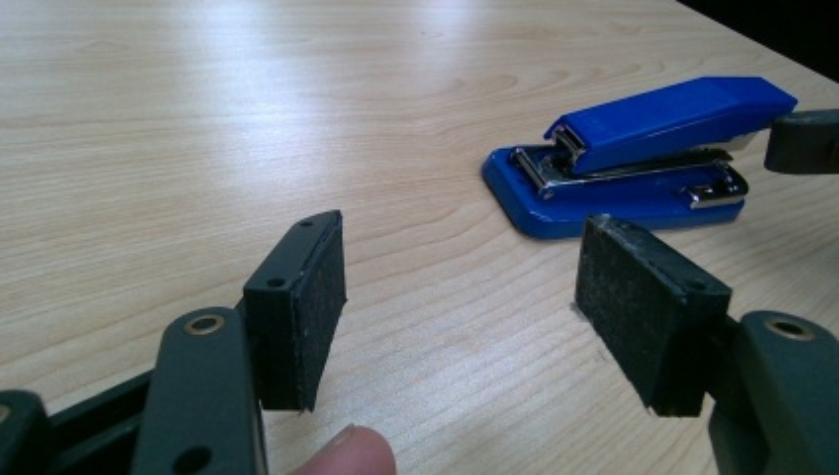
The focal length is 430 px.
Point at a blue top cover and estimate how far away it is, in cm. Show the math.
Pixel: (703, 111)
Edges: (663, 88), (678, 152)
Span in the image = √((678 − 663)² + (152 − 88)²) = 66 px
Actual span ≈ 2.9 cm
Depth = focal length × actual span ÷ span in the image = 430 × 2.9 ÷ 66 = 18.9 cm
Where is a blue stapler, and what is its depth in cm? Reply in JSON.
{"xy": [628, 165], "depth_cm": 18.2}
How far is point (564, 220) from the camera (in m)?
0.171
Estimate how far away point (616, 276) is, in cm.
8.5
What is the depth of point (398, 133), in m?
0.207
